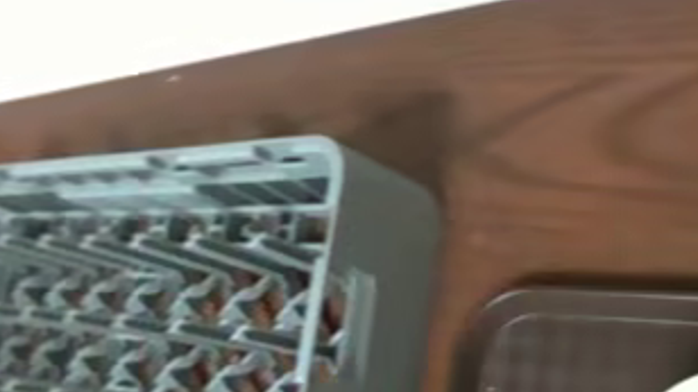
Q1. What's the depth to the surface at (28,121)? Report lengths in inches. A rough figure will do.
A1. 32 inches

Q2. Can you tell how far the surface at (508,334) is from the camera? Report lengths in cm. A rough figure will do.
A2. 42 centimeters

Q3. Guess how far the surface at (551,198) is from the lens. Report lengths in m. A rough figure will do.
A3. 0.43 meters

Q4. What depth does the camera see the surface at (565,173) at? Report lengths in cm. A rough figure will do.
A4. 43 centimeters

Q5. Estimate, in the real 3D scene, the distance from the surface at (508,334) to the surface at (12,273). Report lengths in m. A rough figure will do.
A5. 0.49 meters

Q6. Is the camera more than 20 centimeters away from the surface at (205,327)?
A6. yep

